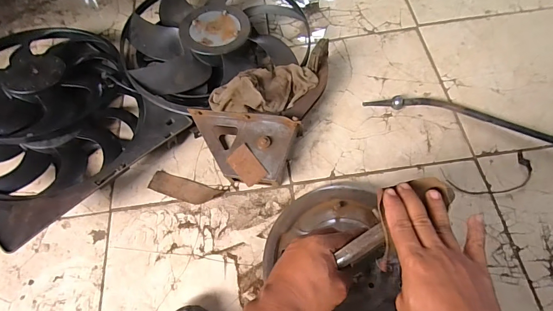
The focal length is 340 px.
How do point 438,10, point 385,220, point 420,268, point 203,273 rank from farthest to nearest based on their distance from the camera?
point 438,10
point 203,273
point 385,220
point 420,268

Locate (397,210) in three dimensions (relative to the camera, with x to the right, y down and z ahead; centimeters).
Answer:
(12.6, 5.8, 34.9)

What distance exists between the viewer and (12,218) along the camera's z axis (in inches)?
23.97

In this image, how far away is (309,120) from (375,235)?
0.47 metres

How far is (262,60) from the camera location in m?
0.86

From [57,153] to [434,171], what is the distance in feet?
2.62

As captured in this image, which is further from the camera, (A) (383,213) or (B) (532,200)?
(B) (532,200)

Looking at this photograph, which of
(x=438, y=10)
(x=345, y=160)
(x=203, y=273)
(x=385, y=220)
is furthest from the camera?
(x=438, y=10)

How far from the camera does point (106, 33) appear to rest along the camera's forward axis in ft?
3.04

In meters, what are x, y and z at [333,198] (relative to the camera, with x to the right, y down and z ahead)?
(0.114, 0.086, 0.674)

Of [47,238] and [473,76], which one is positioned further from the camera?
[473,76]

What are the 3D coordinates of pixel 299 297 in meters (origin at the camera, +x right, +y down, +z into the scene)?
(0.022, 0.136, 0.320)

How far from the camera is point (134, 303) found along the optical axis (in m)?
0.64

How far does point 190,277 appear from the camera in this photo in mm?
664

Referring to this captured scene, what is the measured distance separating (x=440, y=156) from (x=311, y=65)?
34.5 cm

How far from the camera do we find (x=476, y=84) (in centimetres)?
79.3

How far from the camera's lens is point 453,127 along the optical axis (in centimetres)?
75.3

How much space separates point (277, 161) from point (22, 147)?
532 millimetres

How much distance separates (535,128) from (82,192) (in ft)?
3.13

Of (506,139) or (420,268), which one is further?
(506,139)

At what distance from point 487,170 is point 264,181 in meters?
0.47

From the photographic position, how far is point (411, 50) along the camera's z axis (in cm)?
84.9

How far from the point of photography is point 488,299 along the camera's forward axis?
0.945ft
